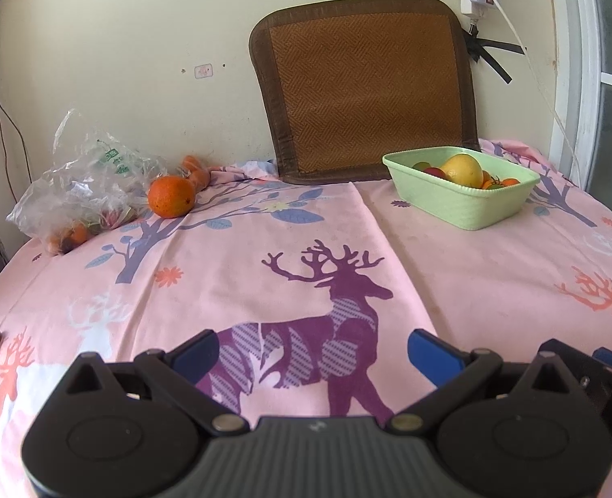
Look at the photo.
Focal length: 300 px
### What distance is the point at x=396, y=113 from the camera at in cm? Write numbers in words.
forty-eight centimetres

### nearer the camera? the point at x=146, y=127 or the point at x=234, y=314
the point at x=234, y=314

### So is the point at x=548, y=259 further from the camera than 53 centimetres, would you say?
no

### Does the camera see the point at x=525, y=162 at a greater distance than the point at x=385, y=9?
yes

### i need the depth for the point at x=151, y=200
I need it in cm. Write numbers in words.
thirty-nine centimetres

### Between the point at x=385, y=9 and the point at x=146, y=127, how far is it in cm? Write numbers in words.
forty-nine centimetres

